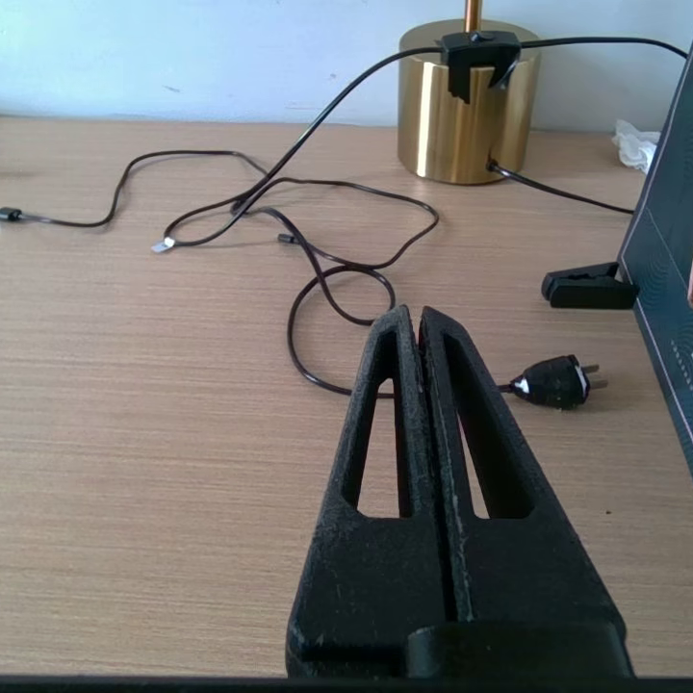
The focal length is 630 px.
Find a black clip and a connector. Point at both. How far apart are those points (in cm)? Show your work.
Black clip: pixel (585, 287), depth ≈ 43.7 cm
Connector: pixel (555, 386), depth ≈ 36.8 cm
Difference in the image plane ≈ 7.8 cm
Depth difference = 43.7 - 36.8 = 6.9 cm
Total distance = √(difference in the image plane² + depth difference²) = √(7.8² + 6.9²) = 10.4 cm
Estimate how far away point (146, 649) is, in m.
0.282
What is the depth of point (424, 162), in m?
0.561
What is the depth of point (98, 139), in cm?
62.6
